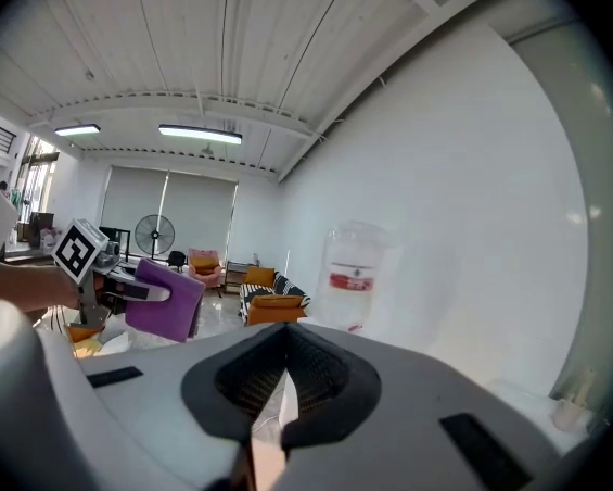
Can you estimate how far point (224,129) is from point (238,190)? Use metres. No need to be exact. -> About 1.5m, straight-line.
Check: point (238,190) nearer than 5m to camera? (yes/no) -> Yes
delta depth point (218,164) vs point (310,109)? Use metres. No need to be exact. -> The gap is 1.6m.
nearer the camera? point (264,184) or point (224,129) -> Looks like point (224,129).
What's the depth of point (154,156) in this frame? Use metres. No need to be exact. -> The depth is 2.5m.
